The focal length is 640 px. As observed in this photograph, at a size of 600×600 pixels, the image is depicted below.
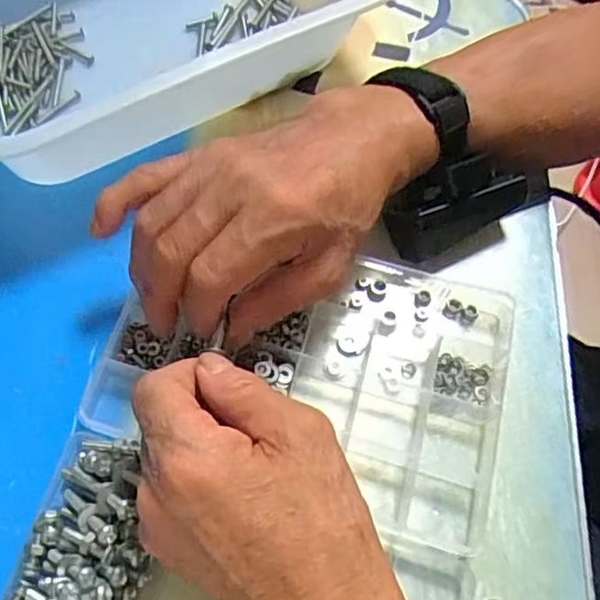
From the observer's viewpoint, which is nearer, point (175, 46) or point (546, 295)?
point (546, 295)

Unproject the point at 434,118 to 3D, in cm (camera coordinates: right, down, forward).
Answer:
(6.5, -9.1, 33.6)

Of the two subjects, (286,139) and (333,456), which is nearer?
(333,456)

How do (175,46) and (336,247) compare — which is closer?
(336,247)

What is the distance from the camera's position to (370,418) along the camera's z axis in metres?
0.323

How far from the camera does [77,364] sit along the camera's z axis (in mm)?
323

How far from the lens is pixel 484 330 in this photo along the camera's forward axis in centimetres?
35.2

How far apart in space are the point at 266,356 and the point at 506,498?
127mm

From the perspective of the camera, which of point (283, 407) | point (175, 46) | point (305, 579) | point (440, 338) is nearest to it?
point (305, 579)

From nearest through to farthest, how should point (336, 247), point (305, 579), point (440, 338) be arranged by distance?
point (305, 579) < point (336, 247) < point (440, 338)

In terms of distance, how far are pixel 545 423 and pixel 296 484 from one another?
0.159 m

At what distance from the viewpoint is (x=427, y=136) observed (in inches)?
13.02

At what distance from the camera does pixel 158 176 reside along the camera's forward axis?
0.963 feet

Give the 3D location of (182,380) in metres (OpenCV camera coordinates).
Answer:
(-0.049, 0.033, 0.257)

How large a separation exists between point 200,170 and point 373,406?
0.144 metres

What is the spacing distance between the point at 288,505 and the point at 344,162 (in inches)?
6.20

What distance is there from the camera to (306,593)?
0.219 m

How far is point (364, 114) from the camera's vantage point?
327 mm

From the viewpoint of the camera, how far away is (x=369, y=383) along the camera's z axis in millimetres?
333

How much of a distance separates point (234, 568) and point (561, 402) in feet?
0.640

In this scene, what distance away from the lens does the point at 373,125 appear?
323mm

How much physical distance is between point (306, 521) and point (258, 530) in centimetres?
1.7

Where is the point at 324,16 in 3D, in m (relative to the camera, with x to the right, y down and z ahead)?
(0.011, -0.157, 0.359)
